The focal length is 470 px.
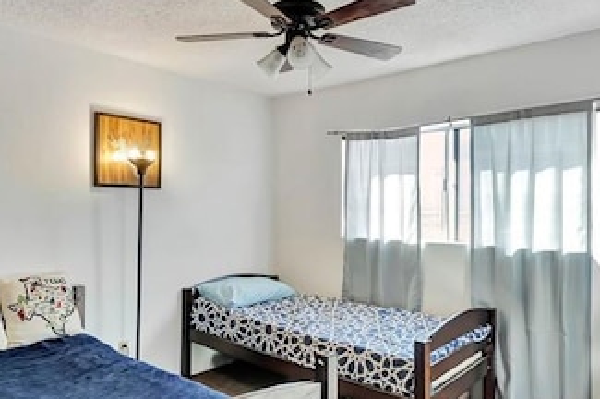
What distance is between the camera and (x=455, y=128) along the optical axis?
3.75 metres

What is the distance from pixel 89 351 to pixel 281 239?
8.36 feet

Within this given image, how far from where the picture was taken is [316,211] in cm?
450

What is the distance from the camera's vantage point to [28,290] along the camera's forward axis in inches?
102

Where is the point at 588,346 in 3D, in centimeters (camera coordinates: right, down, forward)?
(169, 90, 315)

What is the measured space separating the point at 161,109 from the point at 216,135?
65 centimetres

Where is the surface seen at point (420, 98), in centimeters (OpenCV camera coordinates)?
(90, -79, 394)

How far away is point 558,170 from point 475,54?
39.8 inches

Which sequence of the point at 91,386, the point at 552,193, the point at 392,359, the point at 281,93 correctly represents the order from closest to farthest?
the point at 91,386 < the point at 392,359 < the point at 552,193 < the point at 281,93

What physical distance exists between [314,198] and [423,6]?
213cm

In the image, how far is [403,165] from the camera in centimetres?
397

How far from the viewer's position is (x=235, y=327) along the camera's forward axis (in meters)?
3.48

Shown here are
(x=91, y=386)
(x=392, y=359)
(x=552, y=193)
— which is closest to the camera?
(x=91, y=386)

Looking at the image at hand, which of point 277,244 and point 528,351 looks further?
point 277,244

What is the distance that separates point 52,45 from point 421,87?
110 inches

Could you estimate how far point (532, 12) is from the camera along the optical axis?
2909mm

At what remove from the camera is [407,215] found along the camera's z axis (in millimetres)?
3936

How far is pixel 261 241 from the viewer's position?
464 centimetres

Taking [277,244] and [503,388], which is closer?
[503,388]

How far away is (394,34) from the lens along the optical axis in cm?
315

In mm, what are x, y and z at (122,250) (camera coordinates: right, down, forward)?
(-1363, 386, 3344)

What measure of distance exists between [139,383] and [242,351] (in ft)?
4.50

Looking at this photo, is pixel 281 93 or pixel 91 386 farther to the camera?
pixel 281 93
